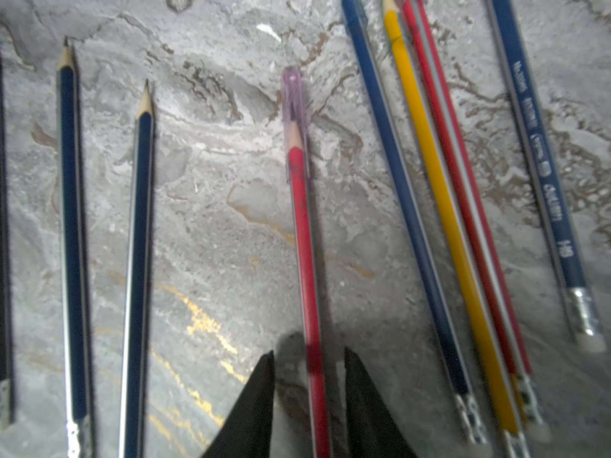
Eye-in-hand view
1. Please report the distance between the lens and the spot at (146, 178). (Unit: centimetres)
Somewhere near 11.7 cm.
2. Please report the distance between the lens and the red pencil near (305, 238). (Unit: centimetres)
Somewhere near 10.2 cm.
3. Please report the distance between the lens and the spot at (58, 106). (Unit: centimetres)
Somewhere near 12.7 cm.
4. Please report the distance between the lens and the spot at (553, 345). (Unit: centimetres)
Somewhere near 9.0 cm.
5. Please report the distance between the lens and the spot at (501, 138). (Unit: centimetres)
Somewhere near 10.0 cm.
